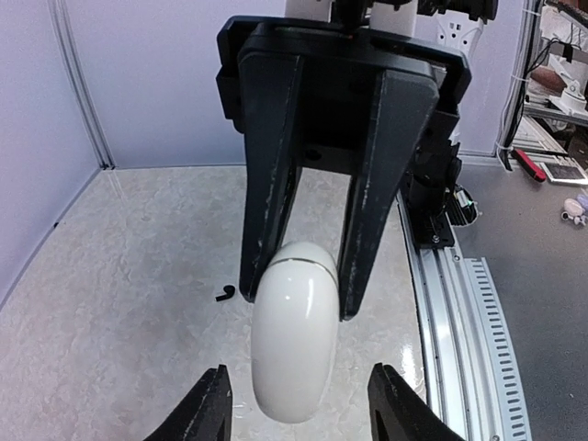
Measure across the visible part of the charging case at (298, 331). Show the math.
Real size ≈ 2.1 cm
Opposite edges: (252, 328), (336, 335)
Size in pixels = sqrt((336 - 252)^2 + (335 - 328)^2) = 84 px
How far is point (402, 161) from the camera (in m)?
0.09
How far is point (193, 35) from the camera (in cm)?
57.2
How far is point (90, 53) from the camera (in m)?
0.59
